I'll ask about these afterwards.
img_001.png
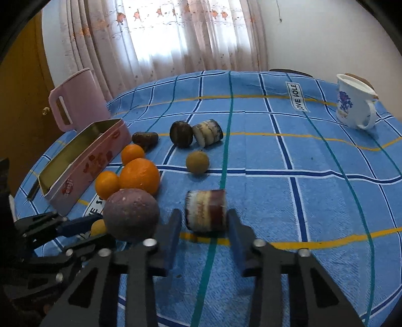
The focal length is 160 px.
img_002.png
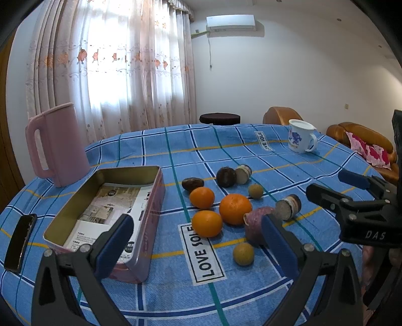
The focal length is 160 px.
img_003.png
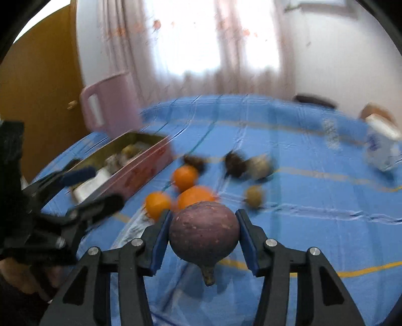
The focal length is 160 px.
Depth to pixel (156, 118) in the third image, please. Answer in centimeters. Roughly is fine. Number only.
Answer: 50
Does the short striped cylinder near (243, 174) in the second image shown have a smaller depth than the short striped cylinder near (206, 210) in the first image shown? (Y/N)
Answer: N
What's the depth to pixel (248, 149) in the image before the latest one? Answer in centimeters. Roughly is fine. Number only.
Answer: 45
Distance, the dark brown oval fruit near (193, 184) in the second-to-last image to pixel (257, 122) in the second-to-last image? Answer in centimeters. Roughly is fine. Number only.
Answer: 249
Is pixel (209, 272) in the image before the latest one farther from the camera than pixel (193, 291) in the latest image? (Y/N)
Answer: Y
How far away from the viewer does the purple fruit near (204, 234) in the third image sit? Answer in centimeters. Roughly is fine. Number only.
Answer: 8
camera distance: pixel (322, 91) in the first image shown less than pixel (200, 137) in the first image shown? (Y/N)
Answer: N
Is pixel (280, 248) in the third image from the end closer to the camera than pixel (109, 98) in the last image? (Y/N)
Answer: Y
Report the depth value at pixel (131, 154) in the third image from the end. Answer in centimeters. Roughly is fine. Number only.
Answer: 19
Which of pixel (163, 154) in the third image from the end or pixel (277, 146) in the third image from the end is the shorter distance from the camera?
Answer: pixel (277, 146) in the third image from the end
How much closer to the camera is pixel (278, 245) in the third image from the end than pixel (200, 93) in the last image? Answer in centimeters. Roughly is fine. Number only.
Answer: 110
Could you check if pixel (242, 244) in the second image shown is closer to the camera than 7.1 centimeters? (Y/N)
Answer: N
